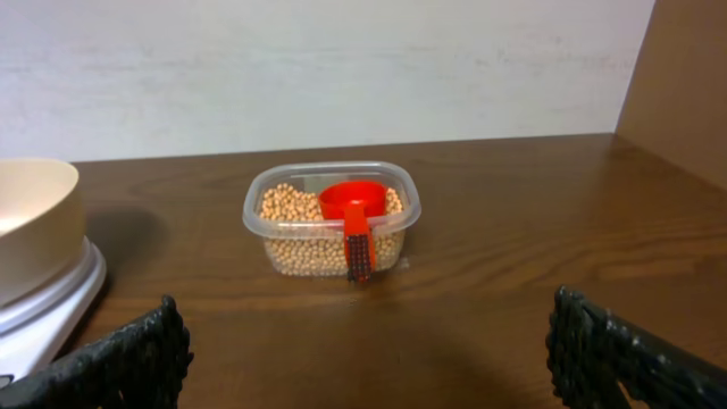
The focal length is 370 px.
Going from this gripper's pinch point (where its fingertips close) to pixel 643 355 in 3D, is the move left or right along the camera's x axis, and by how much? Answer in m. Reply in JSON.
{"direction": "right", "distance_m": 0.049}

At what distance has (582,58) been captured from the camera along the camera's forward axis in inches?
23.38

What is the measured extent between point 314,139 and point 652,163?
0.527 m

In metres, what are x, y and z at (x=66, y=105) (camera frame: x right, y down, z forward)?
(-0.423, -0.141, 0.526)

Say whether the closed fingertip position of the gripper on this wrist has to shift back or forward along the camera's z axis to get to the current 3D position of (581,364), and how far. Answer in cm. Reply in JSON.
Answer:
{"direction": "back", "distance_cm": 1.9}

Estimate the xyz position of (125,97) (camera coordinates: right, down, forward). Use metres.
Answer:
(-0.341, -0.153, 0.532)

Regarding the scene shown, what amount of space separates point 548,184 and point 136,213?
53.6cm

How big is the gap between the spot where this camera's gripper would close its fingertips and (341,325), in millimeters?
218

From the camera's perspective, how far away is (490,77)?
1.941 ft

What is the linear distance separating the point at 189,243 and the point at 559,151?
1.839 ft

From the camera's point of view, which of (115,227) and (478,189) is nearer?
(115,227)

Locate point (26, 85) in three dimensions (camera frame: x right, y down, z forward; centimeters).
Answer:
(-46.2, -16.2, 50.7)

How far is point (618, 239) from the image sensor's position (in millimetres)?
400

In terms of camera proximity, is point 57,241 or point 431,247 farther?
point 431,247

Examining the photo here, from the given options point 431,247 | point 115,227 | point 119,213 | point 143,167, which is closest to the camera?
point 431,247

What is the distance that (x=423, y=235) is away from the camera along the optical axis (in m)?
0.406

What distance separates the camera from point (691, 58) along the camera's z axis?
522mm

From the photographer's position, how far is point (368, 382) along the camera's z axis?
26.0 centimetres

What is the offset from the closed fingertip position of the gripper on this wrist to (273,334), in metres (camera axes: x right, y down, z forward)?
(-0.069, 0.071, 0.200)

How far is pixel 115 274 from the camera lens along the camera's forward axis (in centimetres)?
35.7

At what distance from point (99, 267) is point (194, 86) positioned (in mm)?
306

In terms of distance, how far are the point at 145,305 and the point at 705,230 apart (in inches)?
23.13

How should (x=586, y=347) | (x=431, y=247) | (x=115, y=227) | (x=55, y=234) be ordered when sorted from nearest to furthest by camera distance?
(x=586, y=347) < (x=55, y=234) < (x=431, y=247) < (x=115, y=227)

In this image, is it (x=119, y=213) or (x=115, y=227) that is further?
(x=119, y=213)

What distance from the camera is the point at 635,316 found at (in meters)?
0.306

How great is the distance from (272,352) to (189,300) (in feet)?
0.330

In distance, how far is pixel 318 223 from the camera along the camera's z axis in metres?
0.299
